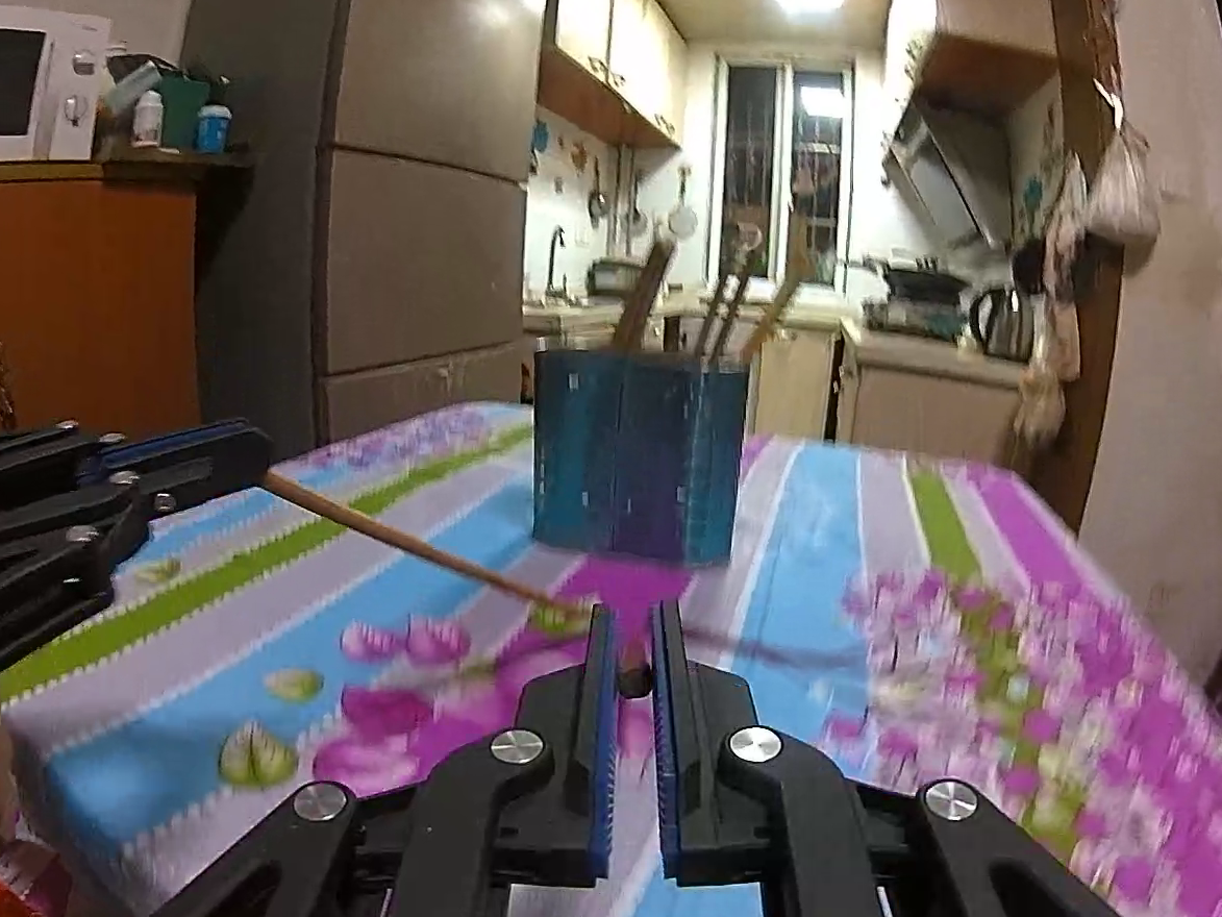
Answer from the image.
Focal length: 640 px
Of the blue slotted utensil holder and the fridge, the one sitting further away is the fridge.
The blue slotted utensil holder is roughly 13.9 cm across.
